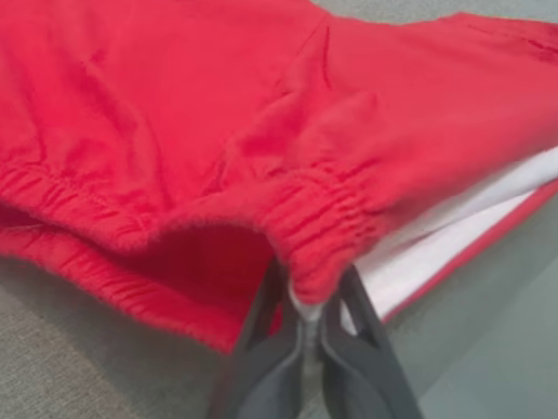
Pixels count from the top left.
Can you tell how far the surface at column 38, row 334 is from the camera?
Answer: 19.1 cm.
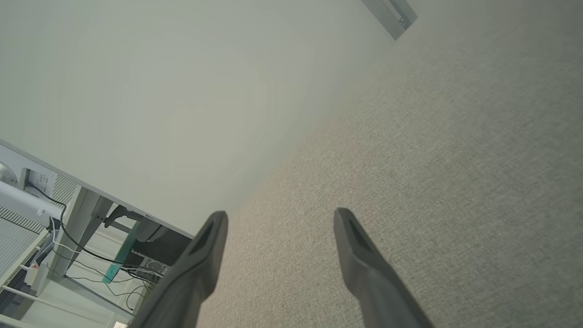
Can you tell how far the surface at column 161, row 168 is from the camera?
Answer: 86.2 cm.
